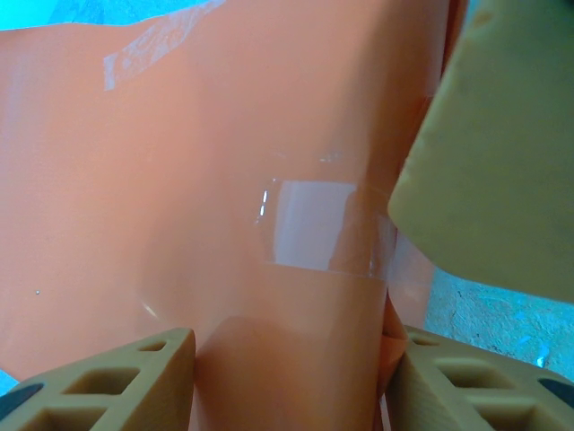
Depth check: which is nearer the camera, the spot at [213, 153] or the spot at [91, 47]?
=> The spot at [213, 153], by the look of it.
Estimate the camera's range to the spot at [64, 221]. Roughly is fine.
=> I'd estimate 131 millimetres.
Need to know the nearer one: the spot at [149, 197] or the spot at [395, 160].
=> It's the spot at [395, 160].
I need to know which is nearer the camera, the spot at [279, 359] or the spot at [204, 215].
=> The spot at [279, 359] is closer to the camera.
